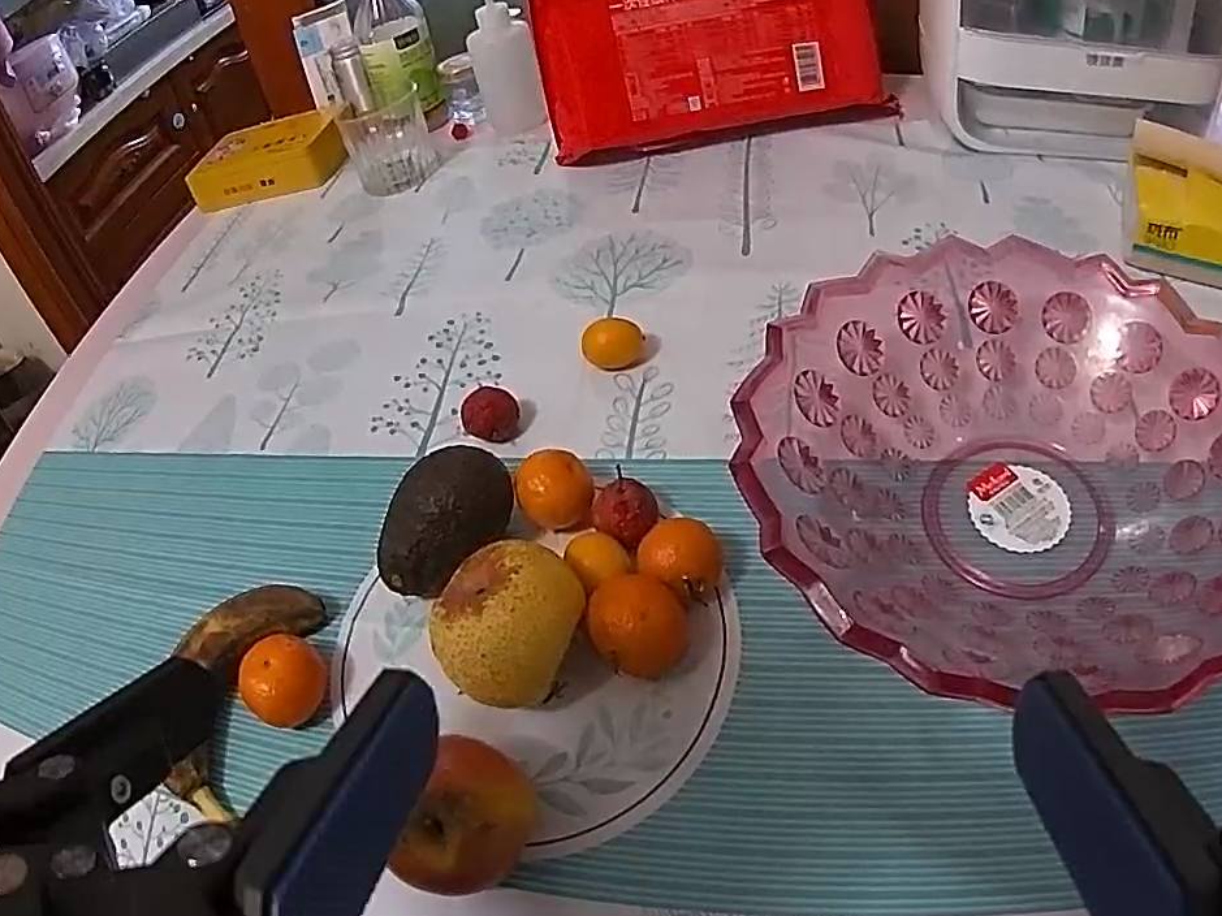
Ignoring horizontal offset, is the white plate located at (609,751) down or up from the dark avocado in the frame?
down
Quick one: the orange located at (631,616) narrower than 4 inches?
yes
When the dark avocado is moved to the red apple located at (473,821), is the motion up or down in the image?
down
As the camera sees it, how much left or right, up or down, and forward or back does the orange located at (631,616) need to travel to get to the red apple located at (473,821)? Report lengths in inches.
left by 2.1 inches, then down by 2.6 inches, then back by 2.5 inches
